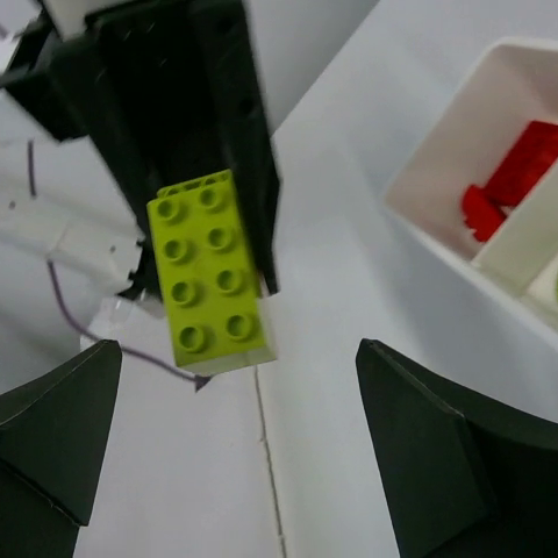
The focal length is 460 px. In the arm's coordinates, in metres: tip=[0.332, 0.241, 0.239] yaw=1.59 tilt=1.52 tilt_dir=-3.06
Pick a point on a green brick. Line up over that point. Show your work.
Green brick: at (208, 278)
Going straight down, the gripper lands at: (238, 351)
Offset right in the picture ≈ -0.003 m
Offset up in the picture ≈ 0.027 m
Picture right, in the arm's axes = (cos(yaw), sin(yaw)) = (cos(1.59), sin(1.59)) = (-0.019, 1.000)
Picture up, in the arm's axes = (-sin(yaw), cos(yaw)) = (-1.000, -0.019)
Move = offset right × picture right + offset up × picture up = -0.003 × (-0.019, 1.000) + 0.027 × (-1.000, -0.019) = (-0.027, -0.004) m
Target = tip + move = (0.332, 0.241) + (-0.027, -0.004) = (0.305, 0.237) m
Distance to move = √((-0.027)² + (-0.004)²) = 0.027 m
Already lined up (within 0.02 m)? 0.027 ≥ 0.02, so no
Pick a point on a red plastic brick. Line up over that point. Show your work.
Red plastic brick: at (485, 217)
Going straight down, the gripper lands at: (238, 351)
Offset right in the picture ≈ 0.023 m
Offset up in the picture ≈ 0.170 m
Picture right, in the arm's axes = (cos(yaw), sin(yaw)) = (cos(1.59), sin(1.59)) = (-0.019, 1.000)
Picture up, in the arm's axes = (-sin(yaw), cos(yaw)) = (-1.000, -0.019)
Move = offset right × picture right + offset up × picture up = 0.023 × (-0.019, 1.000) + 0.170 × (-1.000, -0.019) = (-0.170, 0.020) m
Target = tip + move = (0.332, 0.241) + (-0.170, 0.020) = (0.162, 0.261) m
Distance to move = √((-0.170)² + 0.020²) = 0.171 m
Already lined up (within 0.02 m)? 0.171 ≥ 0.02, so no
